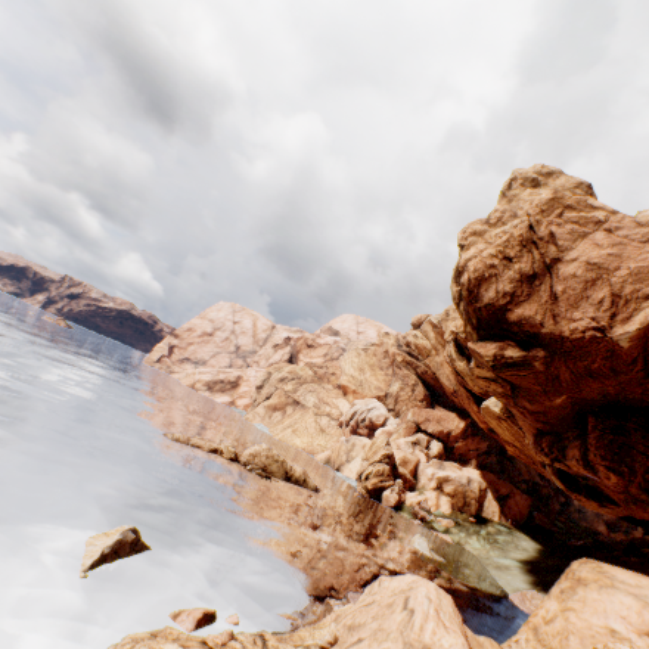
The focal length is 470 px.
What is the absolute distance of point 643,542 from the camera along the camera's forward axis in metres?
57.0

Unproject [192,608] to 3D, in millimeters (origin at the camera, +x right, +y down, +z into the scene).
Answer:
(-4823, 10422, 16359)

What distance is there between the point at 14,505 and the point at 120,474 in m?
9.40

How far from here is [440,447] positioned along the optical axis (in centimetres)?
7185

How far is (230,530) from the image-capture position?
86.2 feet

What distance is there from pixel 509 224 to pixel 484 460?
45.7 meters

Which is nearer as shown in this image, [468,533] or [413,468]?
[468,533]

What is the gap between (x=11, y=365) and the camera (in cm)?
4713

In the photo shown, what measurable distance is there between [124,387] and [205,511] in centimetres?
4354

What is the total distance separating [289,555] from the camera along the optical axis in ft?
85.9

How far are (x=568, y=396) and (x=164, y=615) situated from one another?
34.4m

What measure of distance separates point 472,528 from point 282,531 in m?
39.0

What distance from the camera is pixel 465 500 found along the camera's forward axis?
6338cm

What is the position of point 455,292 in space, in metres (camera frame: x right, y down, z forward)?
(13.10, -2.93, 47.62)

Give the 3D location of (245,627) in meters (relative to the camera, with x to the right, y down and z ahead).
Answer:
(-2.93, 11.30, 16.53)

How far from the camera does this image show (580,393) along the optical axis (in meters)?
37.4

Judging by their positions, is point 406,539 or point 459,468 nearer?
point 406,539

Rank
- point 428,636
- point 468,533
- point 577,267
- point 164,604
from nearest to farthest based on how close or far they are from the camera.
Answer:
point 428,636, point 164,604, point 577,267, point 468,533

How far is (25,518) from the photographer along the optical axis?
17957 mm

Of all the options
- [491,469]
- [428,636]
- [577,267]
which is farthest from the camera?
[491,469]

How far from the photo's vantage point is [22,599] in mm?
13179

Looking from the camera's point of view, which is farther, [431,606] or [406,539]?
[406,539]

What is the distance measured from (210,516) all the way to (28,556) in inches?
495
